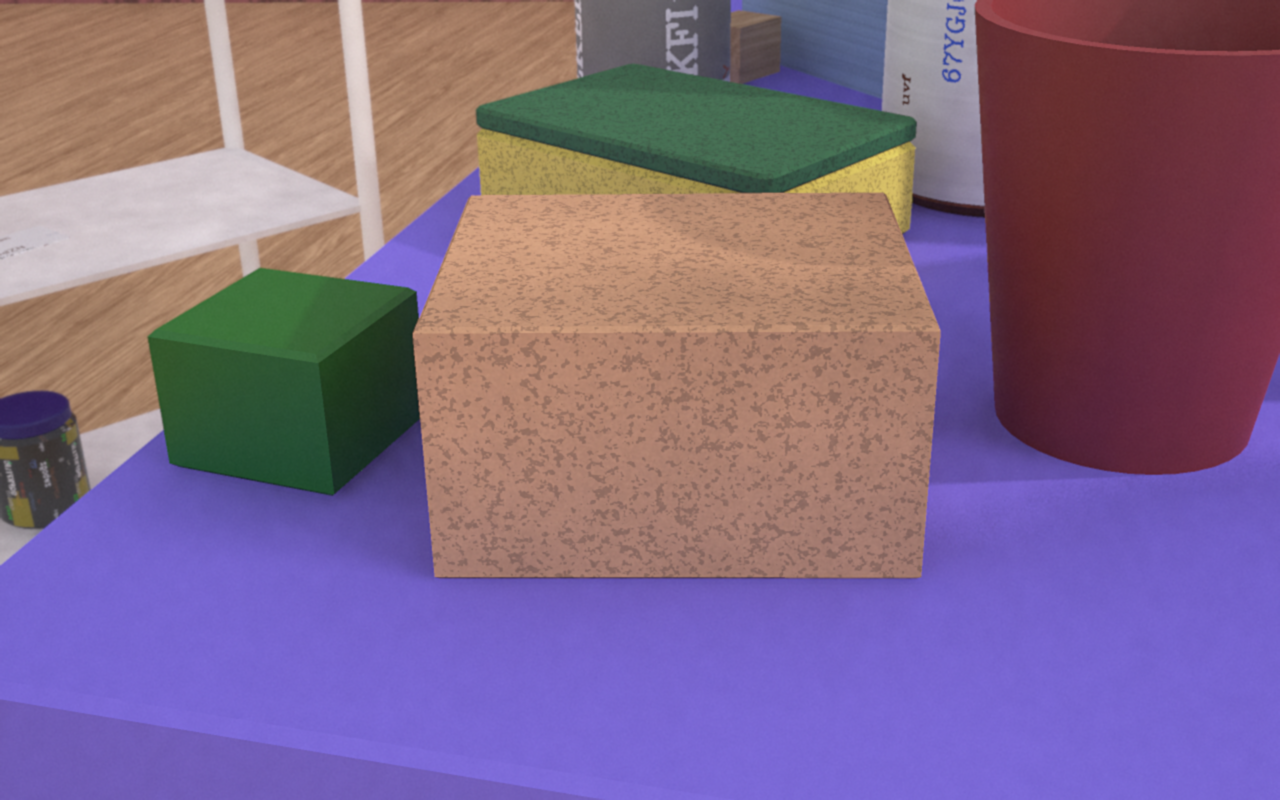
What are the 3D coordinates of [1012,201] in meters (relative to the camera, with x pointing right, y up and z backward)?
(0.069, 0.037, -0.276)

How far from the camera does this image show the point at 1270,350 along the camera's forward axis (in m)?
0.279

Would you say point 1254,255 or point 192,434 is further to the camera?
point 192,434

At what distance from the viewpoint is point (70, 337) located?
1.884m

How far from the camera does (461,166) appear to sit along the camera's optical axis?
2.523 m

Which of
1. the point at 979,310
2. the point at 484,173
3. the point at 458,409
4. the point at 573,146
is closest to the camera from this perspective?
the point at 458,409

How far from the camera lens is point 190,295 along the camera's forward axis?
2008 mm

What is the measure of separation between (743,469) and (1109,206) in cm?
8.1

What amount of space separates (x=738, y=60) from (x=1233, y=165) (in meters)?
0.329

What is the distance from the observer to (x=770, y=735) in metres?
0.218

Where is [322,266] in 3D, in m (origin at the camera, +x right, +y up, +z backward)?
(-0.448, 0.189, -2.100)

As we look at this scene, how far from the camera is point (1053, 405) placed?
287mm

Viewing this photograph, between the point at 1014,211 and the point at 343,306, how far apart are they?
0.130 m

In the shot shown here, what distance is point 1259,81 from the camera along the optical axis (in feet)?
0.796

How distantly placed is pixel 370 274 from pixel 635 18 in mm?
152

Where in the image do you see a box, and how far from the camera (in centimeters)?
(677, 389), 23.9 centimeters

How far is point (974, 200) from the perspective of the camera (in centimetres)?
41.7

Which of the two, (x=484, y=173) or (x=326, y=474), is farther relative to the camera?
(x=484, y=173)
